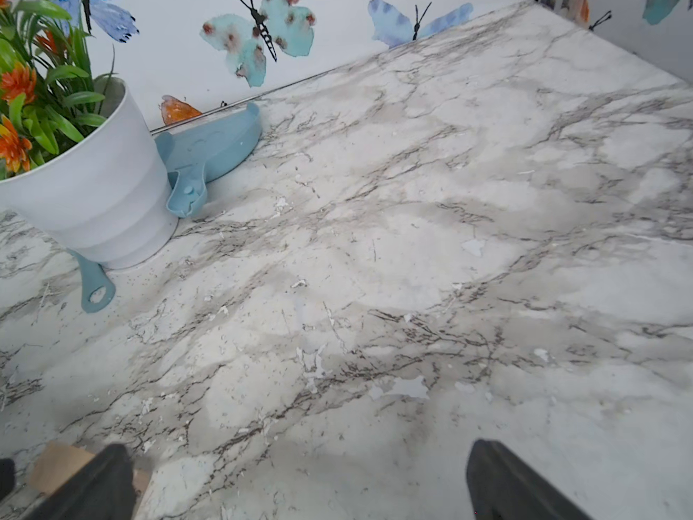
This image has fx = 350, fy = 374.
### For the point at 560,91 and the point at 645,302, whose distance to the camera is larger?
[a] the point at 645,302 [b] the point at 560,91
[b]

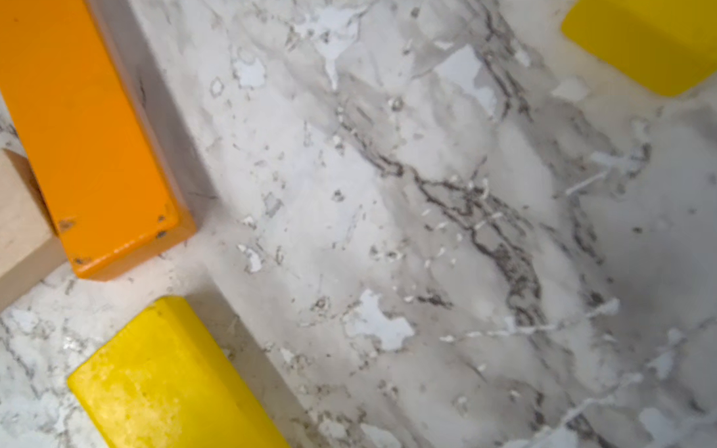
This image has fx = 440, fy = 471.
### For the point at 586,245 and the point at 53,186, whose distance to the camera is larger?
[a] the point at 586,245 [b] the point at 53,186
[a]

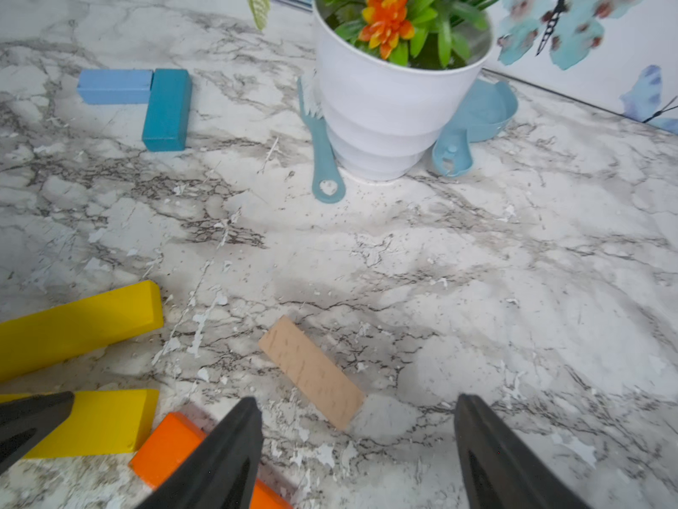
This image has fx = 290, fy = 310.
### For the point at 254,236 and the point at 202,379, whose distance to the camera is larger?
[a] the point at 202,379 [b] the point at 254,236
[b]

